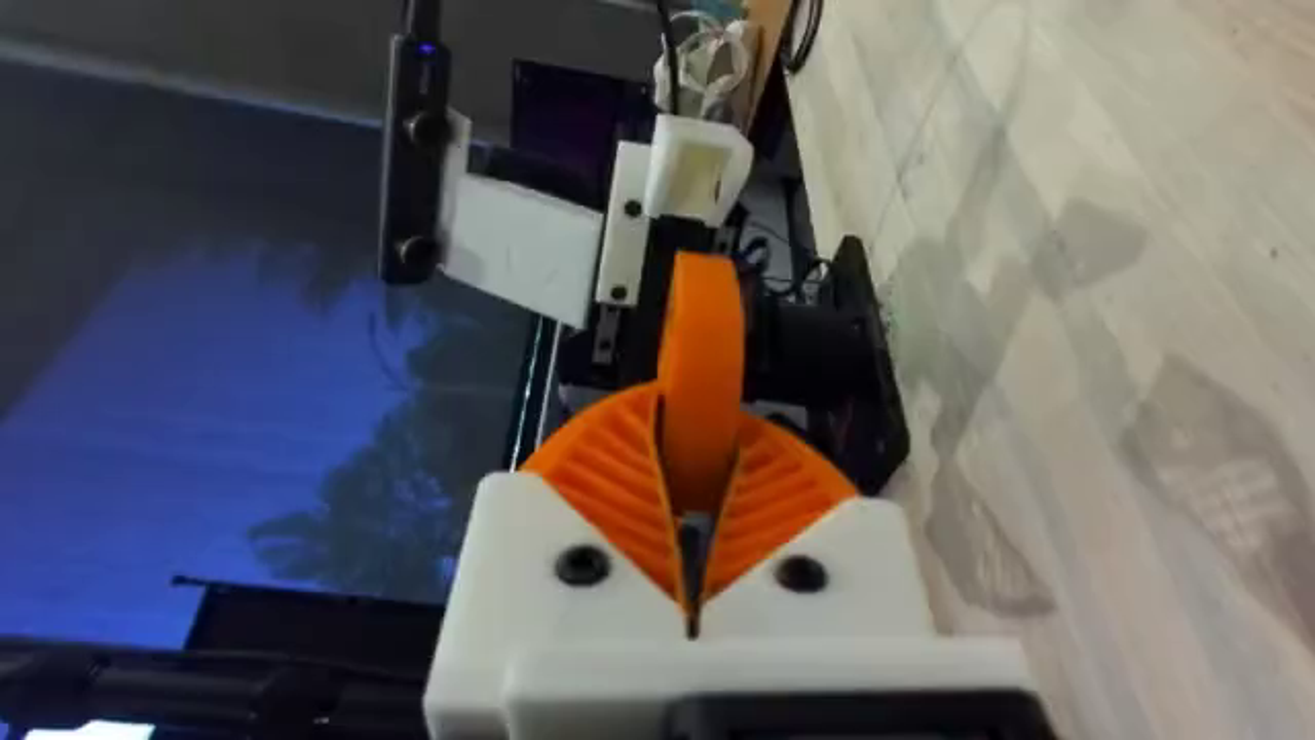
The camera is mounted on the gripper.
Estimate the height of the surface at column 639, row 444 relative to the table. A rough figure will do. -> approximately 186 millimetres
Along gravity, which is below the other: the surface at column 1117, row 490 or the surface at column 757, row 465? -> the surface at column 1117, row 490
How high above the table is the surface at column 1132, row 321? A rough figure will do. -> approximately 0 millimetres
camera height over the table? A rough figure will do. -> approximately 203 millimetres
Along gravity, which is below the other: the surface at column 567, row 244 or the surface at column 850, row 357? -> the surface at column 850, row 357
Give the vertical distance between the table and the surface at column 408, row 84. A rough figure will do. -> approximately 300 millimetres
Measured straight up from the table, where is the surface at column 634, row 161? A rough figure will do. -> approximately 186 millimetres
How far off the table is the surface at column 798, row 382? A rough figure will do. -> approximately 49 millimetres
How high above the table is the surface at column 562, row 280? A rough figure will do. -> approximately 210 millimetres
